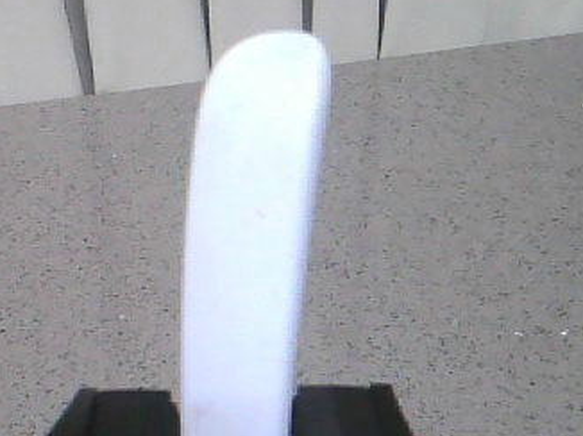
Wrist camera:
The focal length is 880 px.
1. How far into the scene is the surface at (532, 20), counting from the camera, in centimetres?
The surface at (532, 20) sits about 77 cm away.
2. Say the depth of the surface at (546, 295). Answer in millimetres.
About 521 mm from the camera.
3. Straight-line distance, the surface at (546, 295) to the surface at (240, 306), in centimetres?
It comes to 44 cm.
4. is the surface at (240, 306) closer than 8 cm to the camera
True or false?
false
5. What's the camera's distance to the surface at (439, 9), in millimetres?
728 mm, roughly.
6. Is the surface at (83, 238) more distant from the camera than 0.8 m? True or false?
false
